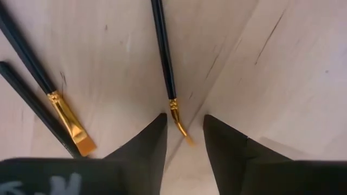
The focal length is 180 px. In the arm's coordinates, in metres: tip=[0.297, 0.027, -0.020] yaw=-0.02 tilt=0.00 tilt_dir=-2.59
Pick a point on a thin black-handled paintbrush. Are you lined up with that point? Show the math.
Thin black-handled paintbrush: at (165, 64)
Going straight down, the gripper lands at: (188, 128)
Gap right in the picture ≈ -0.014 m
Gap up in the picture ≈ 0.041 m
Picture right, in the arm's axes = (cos(yaw), sin(yaw)) = (cos(-0.02), sin(-0.02)) = (1.000, -0.020)
Picture up, in the arm's axes = (-sin(yaw), cos(yaw)) = (0.020, 1.000)
Move = gap right × picture right + gap up × picture up = -0.014 × (1.000, -0.020) + 0.041 × (0.020, 1.000) = (-0.013, 0.041) m
Target = tip + move = (0.297, 0.027) + (-0.013, 0.041) = (0.284, 0.068) m
Length of the move = √((-0.013)² + 0.041²) = 0.043 m
Lined up (within 0.02 m)? 0.043 ≥ 0.02, so no
